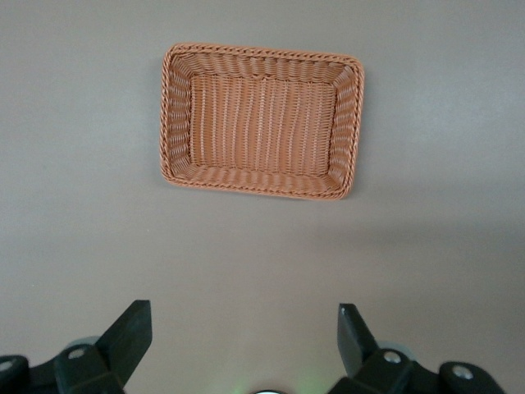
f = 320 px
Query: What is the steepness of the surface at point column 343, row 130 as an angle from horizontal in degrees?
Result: 67 degrees
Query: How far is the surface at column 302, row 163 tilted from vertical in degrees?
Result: 88 degrees
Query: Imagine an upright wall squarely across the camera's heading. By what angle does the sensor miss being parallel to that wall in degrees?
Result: 81 degrees
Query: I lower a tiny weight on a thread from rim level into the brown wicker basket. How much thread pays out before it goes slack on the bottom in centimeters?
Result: 5.7 centimeters
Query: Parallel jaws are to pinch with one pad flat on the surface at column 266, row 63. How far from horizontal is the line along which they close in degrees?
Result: 24 degrees
